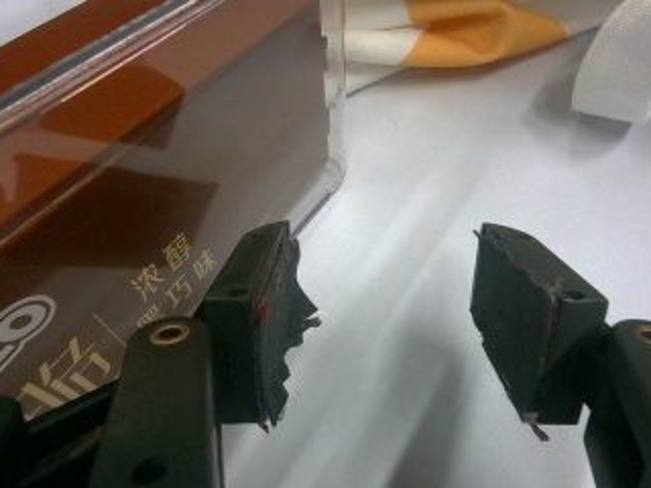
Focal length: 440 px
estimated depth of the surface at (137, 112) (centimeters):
7.9
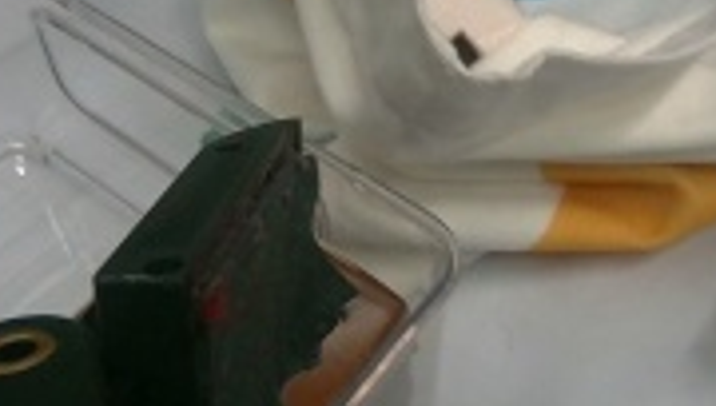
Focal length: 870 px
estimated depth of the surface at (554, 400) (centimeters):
21.1
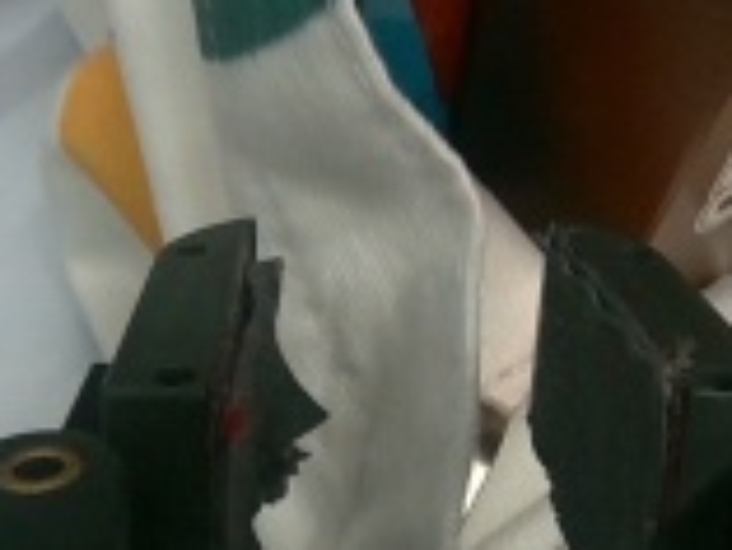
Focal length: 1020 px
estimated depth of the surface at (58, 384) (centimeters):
21.7
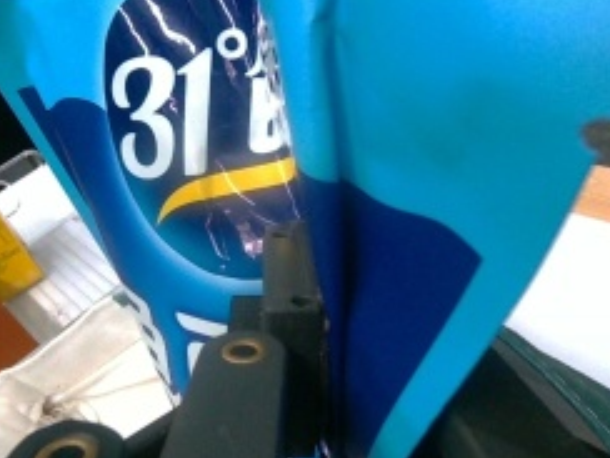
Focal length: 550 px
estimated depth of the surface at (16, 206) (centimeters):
56.2
